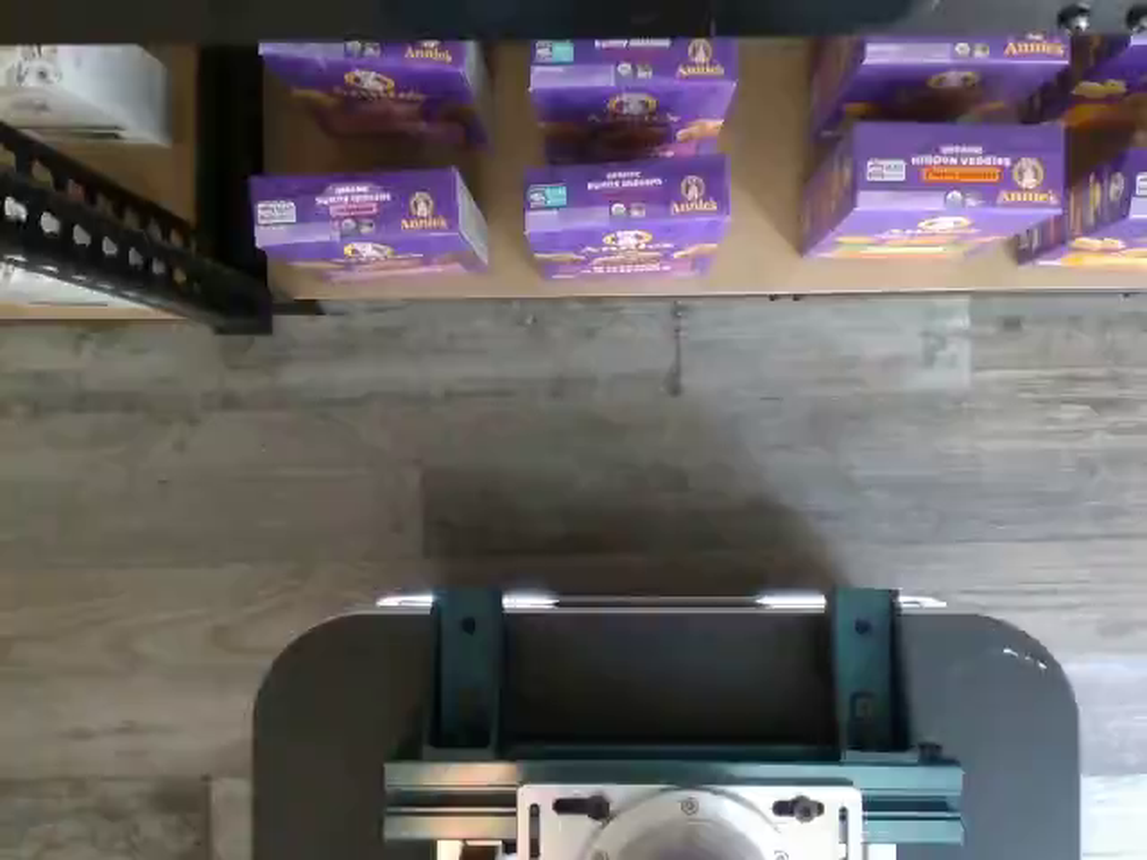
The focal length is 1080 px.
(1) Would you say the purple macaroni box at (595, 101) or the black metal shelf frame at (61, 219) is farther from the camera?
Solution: The purple macaroni box lies farther out.
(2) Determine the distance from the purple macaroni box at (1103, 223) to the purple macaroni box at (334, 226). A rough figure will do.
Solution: About 53 centimetres apart.
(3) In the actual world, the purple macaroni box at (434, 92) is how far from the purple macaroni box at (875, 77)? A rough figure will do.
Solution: Looks like 31 centimetres.
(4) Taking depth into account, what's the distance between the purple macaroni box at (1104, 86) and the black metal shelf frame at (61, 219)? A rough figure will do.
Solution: I'd say 73 centimetres.
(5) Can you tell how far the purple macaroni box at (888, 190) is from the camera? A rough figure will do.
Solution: The depth is 72 centimetres.
